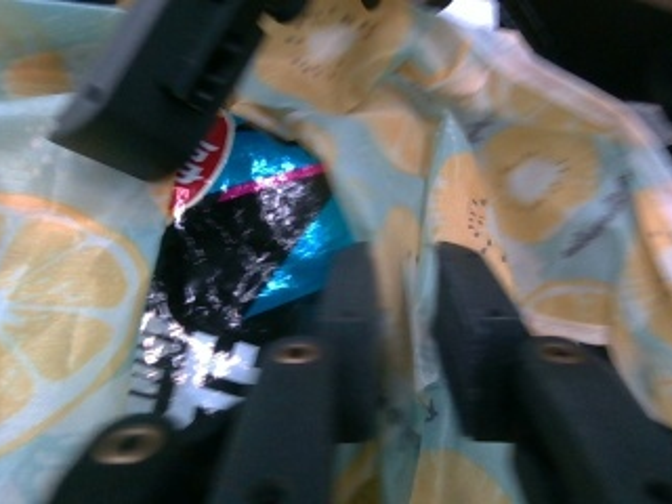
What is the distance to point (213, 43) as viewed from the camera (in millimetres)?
71

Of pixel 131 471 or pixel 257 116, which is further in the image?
pixel 257 116

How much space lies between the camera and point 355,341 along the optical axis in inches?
2.88

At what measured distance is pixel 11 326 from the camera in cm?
9.5

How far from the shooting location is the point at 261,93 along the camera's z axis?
0.125 metres

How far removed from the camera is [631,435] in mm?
49

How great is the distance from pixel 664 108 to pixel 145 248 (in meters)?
0.289

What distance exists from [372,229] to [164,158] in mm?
52

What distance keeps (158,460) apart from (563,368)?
53 millimetres

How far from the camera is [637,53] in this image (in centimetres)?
27.2

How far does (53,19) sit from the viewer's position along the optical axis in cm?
9.6

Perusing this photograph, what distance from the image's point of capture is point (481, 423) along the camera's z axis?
2.86 inches

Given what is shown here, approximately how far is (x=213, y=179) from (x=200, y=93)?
52 millimetres

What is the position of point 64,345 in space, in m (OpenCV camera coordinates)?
(-0.056, 0.019, 0.096)

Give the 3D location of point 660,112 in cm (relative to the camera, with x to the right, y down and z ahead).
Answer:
(19.1, -8.2, 25.7)

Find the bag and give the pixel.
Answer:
[565,179]

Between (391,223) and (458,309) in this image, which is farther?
(391,223)
